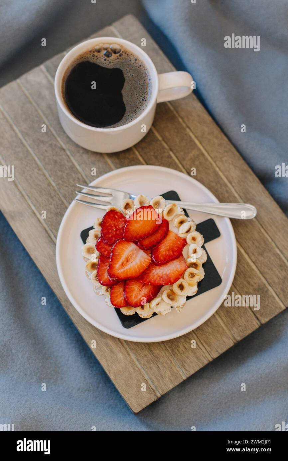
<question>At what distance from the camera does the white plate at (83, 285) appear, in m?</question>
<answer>0.571 m</answer>
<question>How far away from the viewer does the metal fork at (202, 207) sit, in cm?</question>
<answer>57.4 cm</answer>
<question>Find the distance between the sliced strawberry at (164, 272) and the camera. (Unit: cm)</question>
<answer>53.4 cm</answer>
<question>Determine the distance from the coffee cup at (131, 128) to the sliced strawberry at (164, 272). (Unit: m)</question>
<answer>0.132 m</answer>
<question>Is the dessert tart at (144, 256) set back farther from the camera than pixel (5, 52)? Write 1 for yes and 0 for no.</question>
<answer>0</answer>
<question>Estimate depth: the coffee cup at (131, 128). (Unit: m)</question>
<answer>0.550 m</answer>
